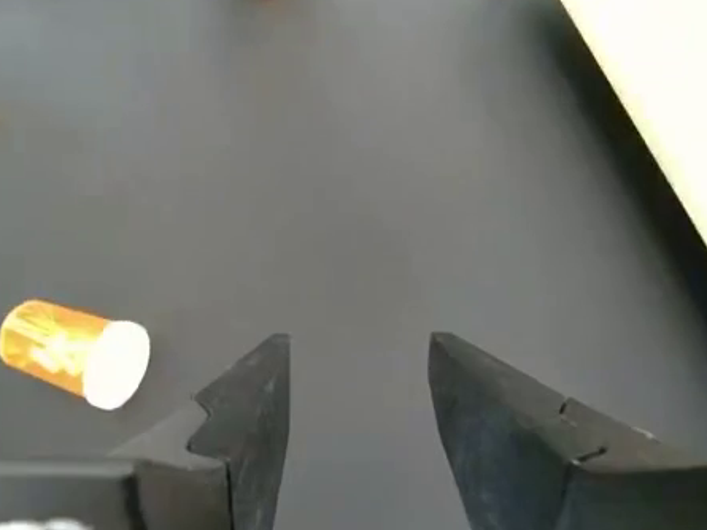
> Which sits in front relative to the camera, the spot at (18, 62) or the spot at (402, 241)?
The spot at (402, 241) is closest.
> Along the viewing direction, how far away is the spot at (663, 338)?
That's 28.7 cm.
> Need depth of the spot at (429, 324) from the camera.
Roughly 29.2 cm.
> Which one's further back, the spot at (348, 143) or the spot at (158, 400)?
The more distant is the spot at (348, 143).
